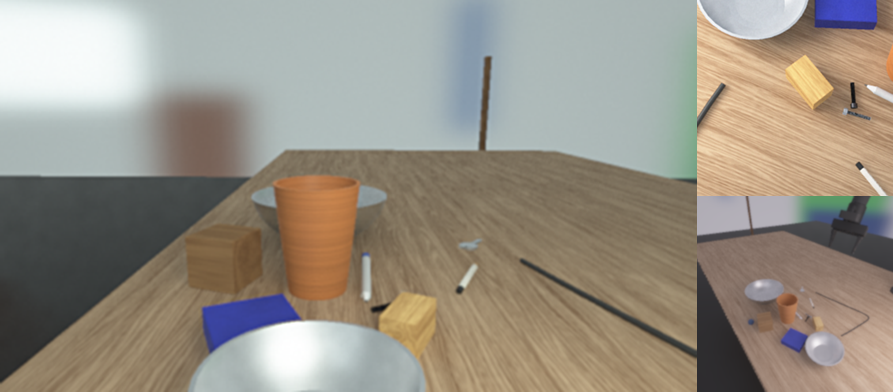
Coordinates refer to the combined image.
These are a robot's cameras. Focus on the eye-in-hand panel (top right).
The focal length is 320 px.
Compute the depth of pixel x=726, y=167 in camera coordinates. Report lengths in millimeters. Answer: 391
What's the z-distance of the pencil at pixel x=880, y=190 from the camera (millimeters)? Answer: 373
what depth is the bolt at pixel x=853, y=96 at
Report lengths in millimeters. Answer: 405
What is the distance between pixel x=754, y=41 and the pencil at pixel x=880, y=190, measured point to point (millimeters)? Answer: 245
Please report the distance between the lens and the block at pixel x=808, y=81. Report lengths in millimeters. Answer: 385
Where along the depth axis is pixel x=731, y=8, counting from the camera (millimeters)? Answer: 440
